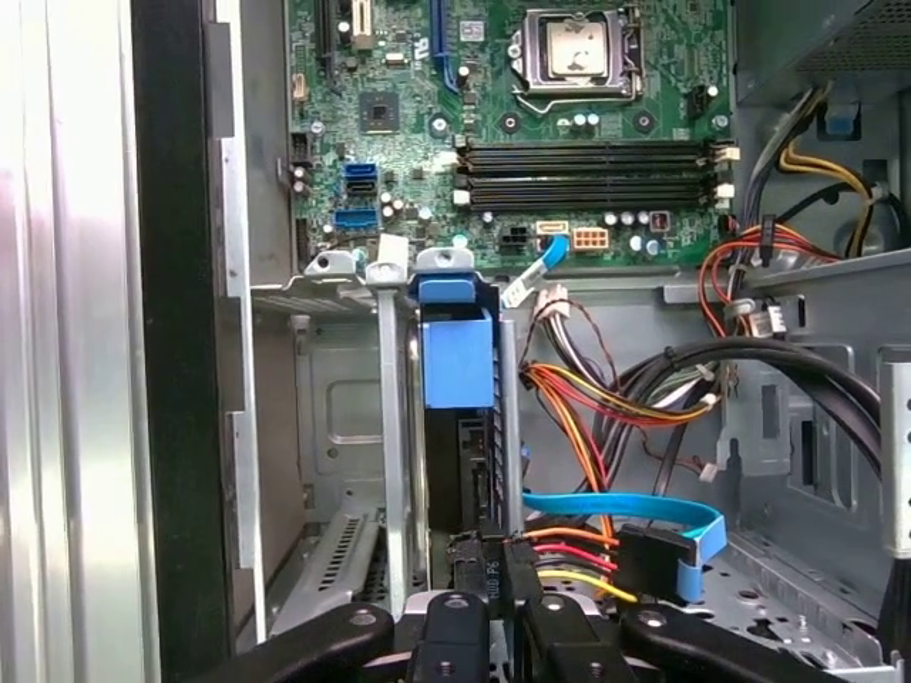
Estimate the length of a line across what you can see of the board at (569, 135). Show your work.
Real size ≈ 24.7 cm
Edge pixels: (292, 135), (729, 135)
Size in the image = 729 - 292 = 437 px
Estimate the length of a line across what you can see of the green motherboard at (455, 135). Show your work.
Real size ≈ 24.8 cm
Edge pixels: (291, 135), (730, 135)
Size in the image = 730 - 291 = 439 px
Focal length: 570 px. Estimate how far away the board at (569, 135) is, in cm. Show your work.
Distance = focal length × real size / size in the image = 570 × 24.7 / 437 = 32.2 cm
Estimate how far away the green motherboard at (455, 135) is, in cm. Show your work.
Distance = focal length × real size / size in the image = 570 × 24.8 / 439 = 32.2 cm
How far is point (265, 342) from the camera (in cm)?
26.2
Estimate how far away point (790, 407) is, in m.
0.280
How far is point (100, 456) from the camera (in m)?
0.328
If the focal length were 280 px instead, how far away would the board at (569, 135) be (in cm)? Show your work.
Distance = focal length × real size / size in the image = 280 × 24.7 / 437 = 15.8 cm
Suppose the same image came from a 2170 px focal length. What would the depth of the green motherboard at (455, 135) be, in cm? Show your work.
Distance = focal length × real size / size in the image = 2170 × 24.8 / 439 = 122.6 cm
